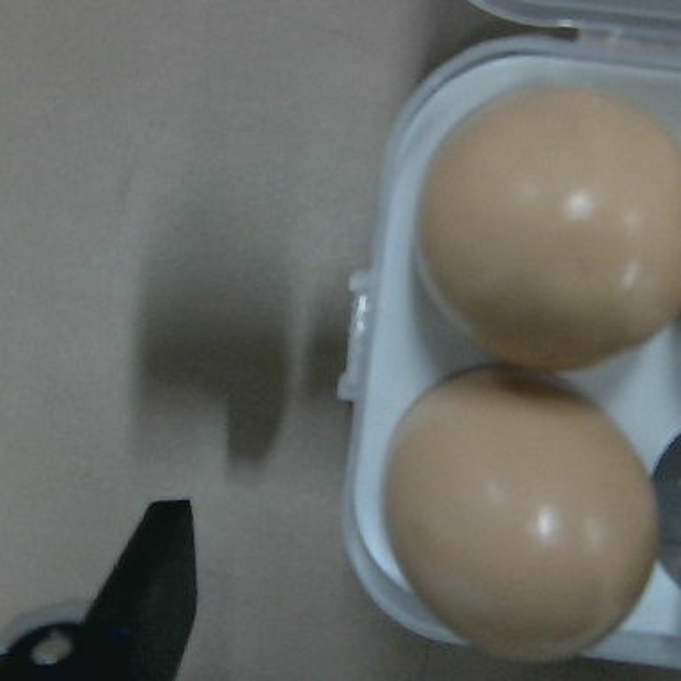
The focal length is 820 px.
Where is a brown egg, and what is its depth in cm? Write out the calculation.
Position in the image: (522, 513)
Endpoints: (413, 408), (622, 617)
Apparent size = √((622 - 413)² + (617 - 408)²) = 296 px
Physical size ≈ 4.1 cm
Distance = focal length · physical size / apparent size = 820 · 4.1 / 296 = 11.4 cm
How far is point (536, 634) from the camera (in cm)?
11.2
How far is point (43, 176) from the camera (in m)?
0.168
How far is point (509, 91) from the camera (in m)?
0.120
